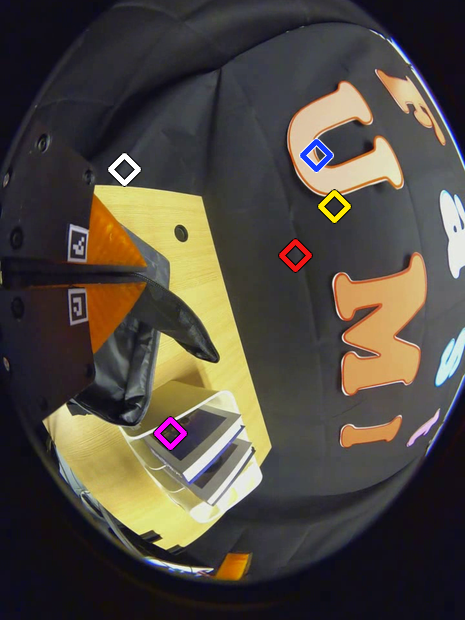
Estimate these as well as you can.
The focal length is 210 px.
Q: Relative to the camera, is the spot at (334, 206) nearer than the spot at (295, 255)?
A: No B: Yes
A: B
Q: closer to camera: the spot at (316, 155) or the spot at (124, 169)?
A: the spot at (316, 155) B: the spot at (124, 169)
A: A
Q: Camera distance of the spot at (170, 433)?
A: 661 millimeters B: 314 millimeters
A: B
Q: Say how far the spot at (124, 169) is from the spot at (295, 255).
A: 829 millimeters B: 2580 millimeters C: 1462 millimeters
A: A
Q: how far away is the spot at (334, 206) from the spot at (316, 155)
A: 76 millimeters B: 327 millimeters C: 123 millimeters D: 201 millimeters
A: C
